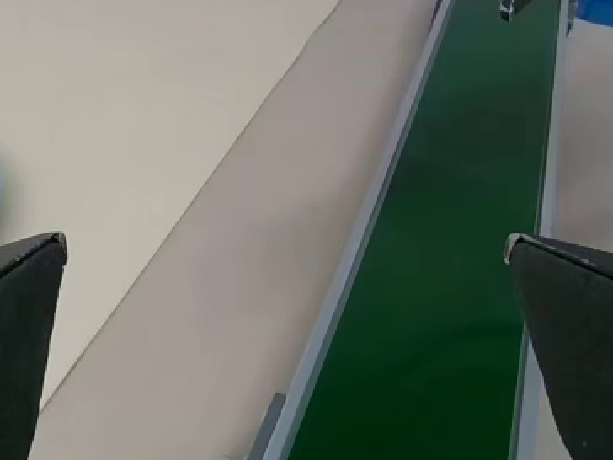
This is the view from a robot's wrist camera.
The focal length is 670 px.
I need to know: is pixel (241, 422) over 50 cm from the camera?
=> No
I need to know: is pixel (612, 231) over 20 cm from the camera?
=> Yes
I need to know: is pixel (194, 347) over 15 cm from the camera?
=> Yes
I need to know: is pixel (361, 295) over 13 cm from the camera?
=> Yes
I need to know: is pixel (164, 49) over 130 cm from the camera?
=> No
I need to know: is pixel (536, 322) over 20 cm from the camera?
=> No
